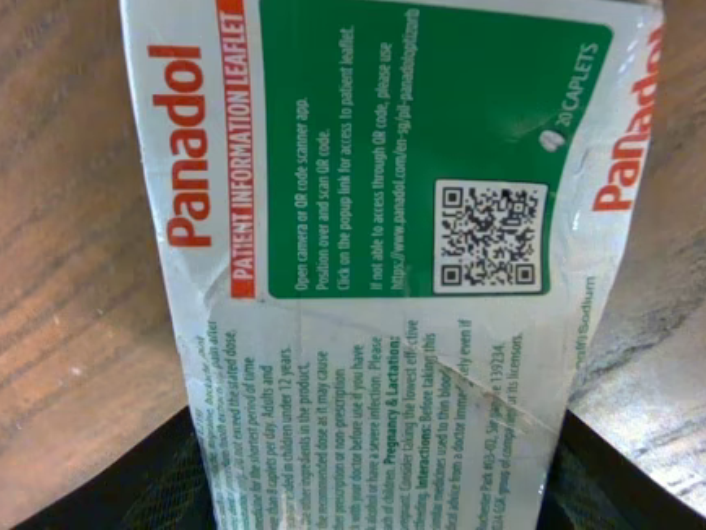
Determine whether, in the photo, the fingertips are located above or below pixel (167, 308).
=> Below
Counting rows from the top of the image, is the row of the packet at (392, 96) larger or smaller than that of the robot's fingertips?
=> Smaller
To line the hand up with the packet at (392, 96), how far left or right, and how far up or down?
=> Right: 0.002 m, then up: 0.061 m
